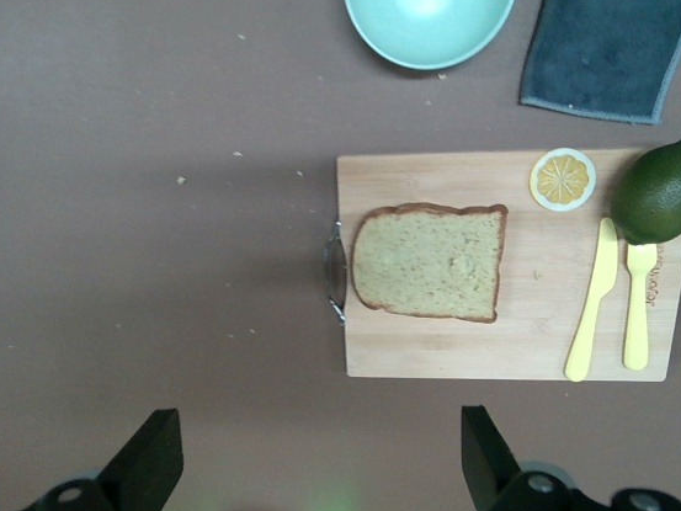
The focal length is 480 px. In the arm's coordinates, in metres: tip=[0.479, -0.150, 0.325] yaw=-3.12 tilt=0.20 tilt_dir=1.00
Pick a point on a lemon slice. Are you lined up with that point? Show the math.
Lemon slice: pixel (563, 177)
Going straight down, the gripper lands at: (373, 217)
Error right in the picture ≈ 0.172 m
Error up in the picture ≈ 0.035 m
Picture right, in the arm's axes = (cos(yaw), sin(yaw)) = (cos(-3.12), sin(-3.12)) = (-1.000, -0.022)
Picture up, in the arm's axes = (-sin(yaw), cos(yaw)) = (0.022, -1.000)
Move = error right · picture right + error up · picture up = 0.172 · (-1.000, -0.022) + 0.035 · (0.022, -1.000) = (-0.171, -0.039) m
Goal = tip + move = (0.479, -0.150) + (-0.171, -0.039) = (0.308, -0.189) m
Length of the move = √((-0.171)² + (-0.039)²) = 0.175 m
Lined up (within 0.02 m)? 0.175 ≥ 0.02, so no
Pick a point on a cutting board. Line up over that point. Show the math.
Cutting board: pixel (549, 245)
Going straight down, the gripper lands at: (373, 217)
Error right in the picture ≈ 0.167 m
Error up in the picture ≈ -0.031 m
Picture right, in the arm's axes = (cos(yaw), sin(yaw)) = (cos(-3.12), sin(-3.12)) = (-1.000, -0.022)
Picture up, in the arm's axes = (-sin(yaw), cos(yaw)) = (0.022, -1.000)
Move = error right · picture right + error up · picture up = 0.167 · (-1.000, -0.022) + (-0.031) · (0.022, -1.000) = (-0.168, 0.027) m
Goal = tip + move = (0.479, -0.150) + (-0.168, 0.027) = (0.311, -0.123) m
Length of the move = √((-0.168)² + 0.027²) = 0.170 m
Lined up before the move (within 0.02 m)? 0.170 ≥ 0.02, so no
